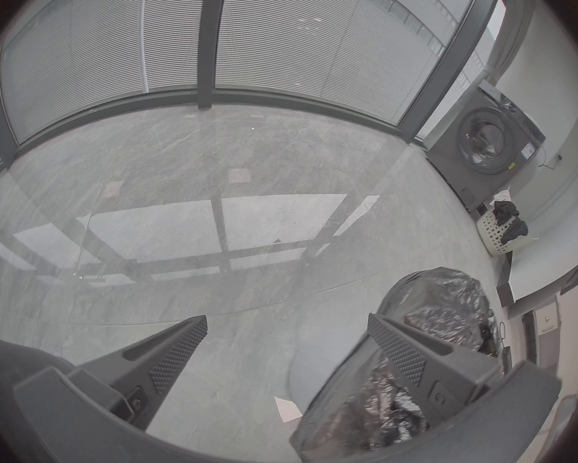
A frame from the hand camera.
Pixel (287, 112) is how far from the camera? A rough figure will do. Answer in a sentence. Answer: The depth is 0.78 m.
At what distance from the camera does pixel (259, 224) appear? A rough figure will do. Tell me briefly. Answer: Approximately 0.39 m.
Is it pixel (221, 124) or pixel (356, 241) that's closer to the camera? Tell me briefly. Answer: Going with pixel (356, 241).
